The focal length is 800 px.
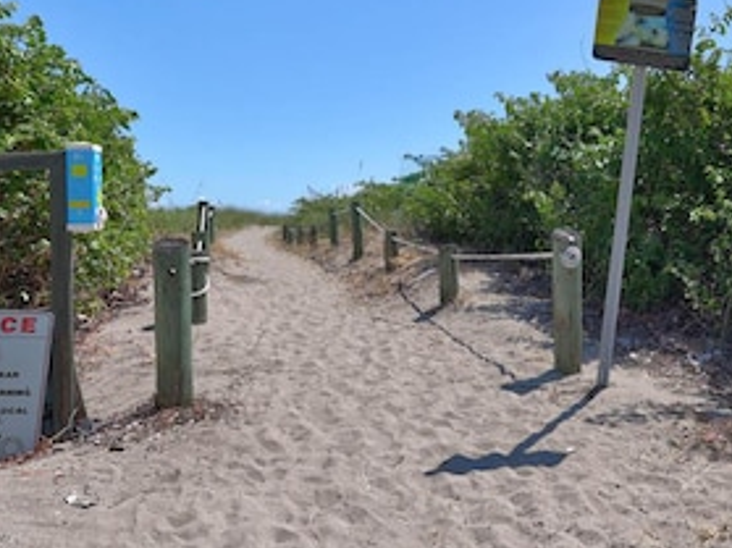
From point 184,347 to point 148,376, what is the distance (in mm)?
1314

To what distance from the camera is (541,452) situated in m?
4.31

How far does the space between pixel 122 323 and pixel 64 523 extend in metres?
5.21

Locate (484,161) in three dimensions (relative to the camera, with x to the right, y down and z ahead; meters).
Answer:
(1.87, -1.76, 12.33)

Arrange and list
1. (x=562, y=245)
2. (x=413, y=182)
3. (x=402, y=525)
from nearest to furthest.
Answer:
(x=402, y=525), (x=562, y=245), (x=413, y=182)

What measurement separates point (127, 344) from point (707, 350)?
5113mm

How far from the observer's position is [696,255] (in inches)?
289

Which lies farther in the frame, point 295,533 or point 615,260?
point 615,260

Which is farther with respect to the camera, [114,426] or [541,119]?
[541,119]

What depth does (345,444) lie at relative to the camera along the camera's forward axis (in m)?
4.67

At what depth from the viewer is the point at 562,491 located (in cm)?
374

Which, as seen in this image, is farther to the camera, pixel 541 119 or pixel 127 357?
pixel 541 119

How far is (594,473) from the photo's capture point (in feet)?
12.9

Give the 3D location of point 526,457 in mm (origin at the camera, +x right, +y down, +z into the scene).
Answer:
(866, 981, 4249)

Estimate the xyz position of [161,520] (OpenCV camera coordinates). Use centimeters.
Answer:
(-84, 106, 382)

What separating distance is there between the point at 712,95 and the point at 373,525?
589 centimetres

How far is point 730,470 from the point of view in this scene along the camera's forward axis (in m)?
3.85

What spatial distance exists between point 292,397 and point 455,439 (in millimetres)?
1466

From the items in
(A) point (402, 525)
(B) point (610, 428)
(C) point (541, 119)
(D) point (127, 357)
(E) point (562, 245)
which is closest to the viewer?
(A) point (402, 525)

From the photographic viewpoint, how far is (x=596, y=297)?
28.4ft

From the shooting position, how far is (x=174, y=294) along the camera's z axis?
5179 mm

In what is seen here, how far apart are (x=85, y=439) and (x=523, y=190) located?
754 centimetres

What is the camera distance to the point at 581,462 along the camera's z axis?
4.11m
